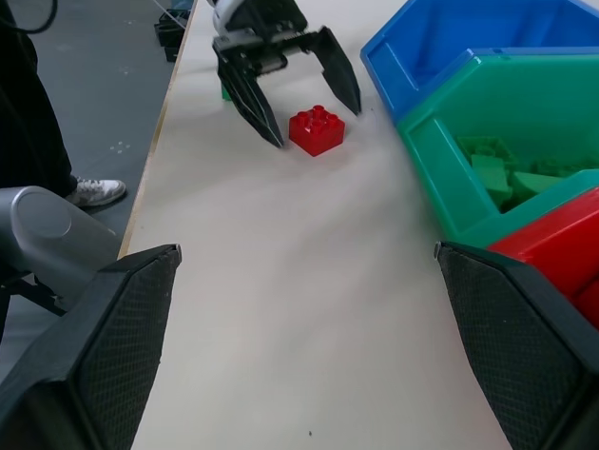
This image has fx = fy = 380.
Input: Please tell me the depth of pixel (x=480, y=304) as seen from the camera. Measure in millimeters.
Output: Approx. 82mm
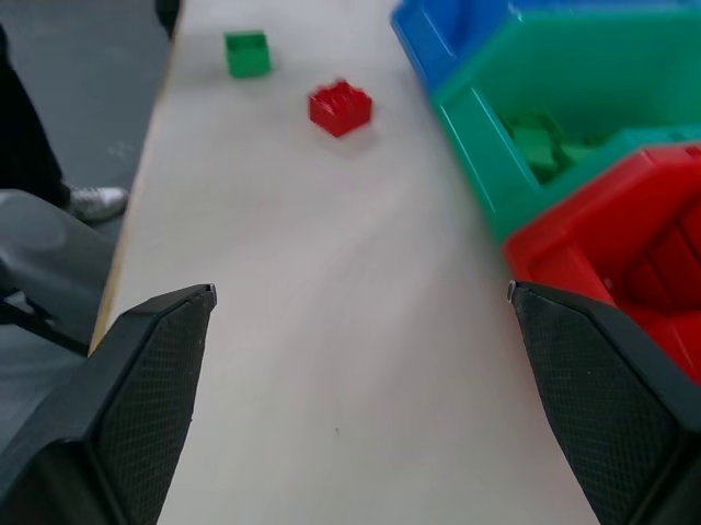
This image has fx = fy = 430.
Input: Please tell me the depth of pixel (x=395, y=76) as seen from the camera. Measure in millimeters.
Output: Approx. 346mm
